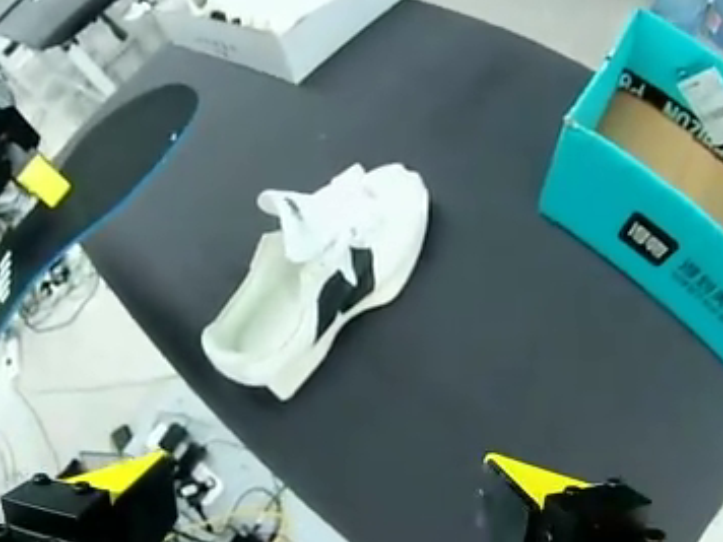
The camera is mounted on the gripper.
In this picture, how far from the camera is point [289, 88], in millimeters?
622 mm

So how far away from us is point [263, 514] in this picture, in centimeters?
97.4 cm

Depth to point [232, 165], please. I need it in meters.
0.578 m

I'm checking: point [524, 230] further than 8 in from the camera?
yes

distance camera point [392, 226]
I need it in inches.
17.1 in

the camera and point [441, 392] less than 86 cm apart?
yes

